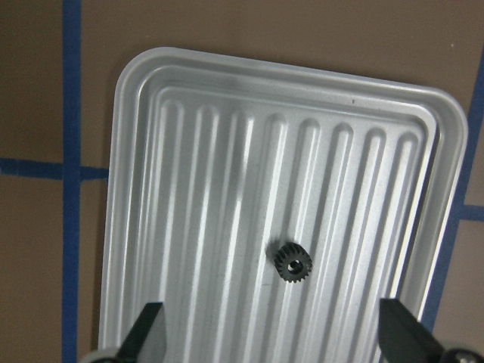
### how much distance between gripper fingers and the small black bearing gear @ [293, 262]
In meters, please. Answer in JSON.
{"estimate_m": 0.058}

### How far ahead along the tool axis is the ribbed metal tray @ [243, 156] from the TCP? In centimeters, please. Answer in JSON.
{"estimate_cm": 5.5}

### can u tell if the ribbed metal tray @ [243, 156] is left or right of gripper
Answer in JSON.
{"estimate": "left"}

